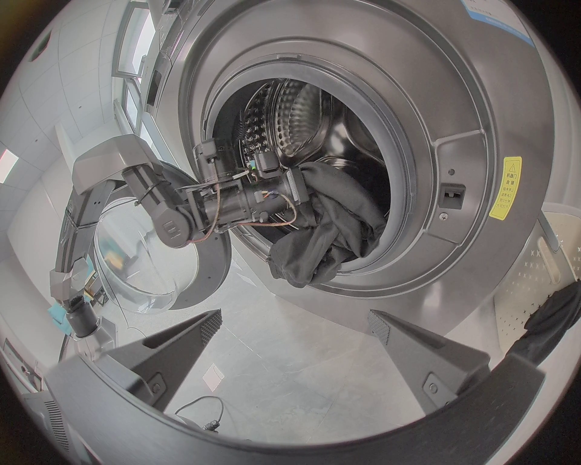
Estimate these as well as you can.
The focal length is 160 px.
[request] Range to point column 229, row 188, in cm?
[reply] Point column 229, row 188 sits 18.4 cm from the camera.
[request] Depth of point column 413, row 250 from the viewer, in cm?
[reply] The distance from the camera to point column 413, row 250 is 15.0 cm.
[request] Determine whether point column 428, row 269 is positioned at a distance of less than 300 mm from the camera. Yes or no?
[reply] Yes
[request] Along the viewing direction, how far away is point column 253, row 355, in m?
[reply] Point column 253, row 355 appears at a camera distance of 0.451 m.
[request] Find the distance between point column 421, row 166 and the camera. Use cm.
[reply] Relative to the camera, point column 421, row 166 sits at a depth of 9.6 cm.
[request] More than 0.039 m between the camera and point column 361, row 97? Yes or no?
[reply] Yes
